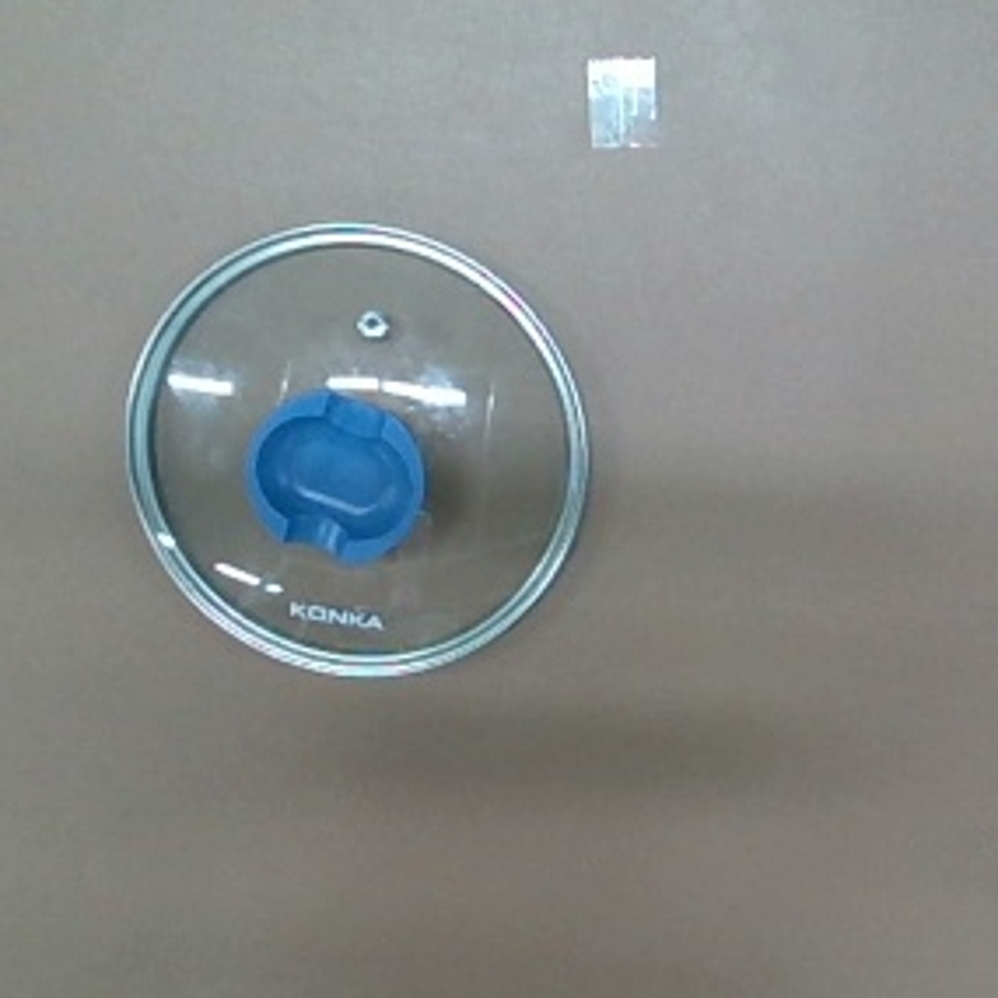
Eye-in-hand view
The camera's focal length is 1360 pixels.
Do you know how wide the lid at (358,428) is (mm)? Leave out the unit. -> 172
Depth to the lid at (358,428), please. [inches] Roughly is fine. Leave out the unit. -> 18
